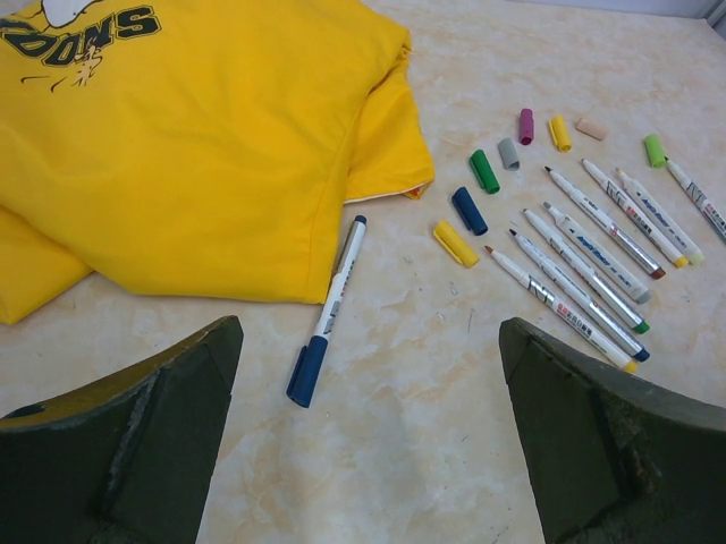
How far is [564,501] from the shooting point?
0.328 feet

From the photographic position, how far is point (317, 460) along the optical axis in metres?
0.240

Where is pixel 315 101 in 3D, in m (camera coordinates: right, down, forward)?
(-0.039, -0.125, 0.323)

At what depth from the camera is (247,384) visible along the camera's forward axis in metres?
0.252

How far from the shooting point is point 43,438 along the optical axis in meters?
0.061

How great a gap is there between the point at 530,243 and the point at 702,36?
0.579 metres

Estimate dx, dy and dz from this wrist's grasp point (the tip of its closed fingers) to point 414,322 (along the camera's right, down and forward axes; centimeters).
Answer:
(3.0, 1.4, 14.8)

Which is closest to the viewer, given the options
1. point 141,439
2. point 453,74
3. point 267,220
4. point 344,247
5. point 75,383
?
point 141,439

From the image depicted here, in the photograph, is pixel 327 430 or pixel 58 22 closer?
pixel 327 430

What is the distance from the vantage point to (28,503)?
6.1 centimetres

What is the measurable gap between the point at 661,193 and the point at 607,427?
0.441m

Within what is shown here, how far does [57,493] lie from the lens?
2.51 inches

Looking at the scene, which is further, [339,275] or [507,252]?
[507,252]

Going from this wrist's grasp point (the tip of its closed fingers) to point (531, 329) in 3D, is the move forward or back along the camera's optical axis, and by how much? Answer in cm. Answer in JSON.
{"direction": "back", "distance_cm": 1.9}

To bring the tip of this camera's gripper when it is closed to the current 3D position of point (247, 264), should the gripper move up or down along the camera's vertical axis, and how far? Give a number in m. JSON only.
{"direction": "up", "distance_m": 0.024}

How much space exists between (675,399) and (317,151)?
0.267 metres

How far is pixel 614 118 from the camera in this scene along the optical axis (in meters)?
0.482

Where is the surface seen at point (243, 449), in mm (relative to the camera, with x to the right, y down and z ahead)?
(-67, 94, 235)

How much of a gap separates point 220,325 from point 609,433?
0.346 feet

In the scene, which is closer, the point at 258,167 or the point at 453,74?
the point at 258,167

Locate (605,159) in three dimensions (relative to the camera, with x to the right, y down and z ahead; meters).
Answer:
(0.236, -0.114, 0.440)

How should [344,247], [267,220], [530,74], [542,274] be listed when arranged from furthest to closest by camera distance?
[530,74] > [542,274] > [344,247] > [267,220]

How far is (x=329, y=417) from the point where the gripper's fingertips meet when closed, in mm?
124

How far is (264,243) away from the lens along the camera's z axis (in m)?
0.274

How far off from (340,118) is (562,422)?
284mm

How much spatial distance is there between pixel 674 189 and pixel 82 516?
0.525 meters

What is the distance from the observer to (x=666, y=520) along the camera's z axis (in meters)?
0.068
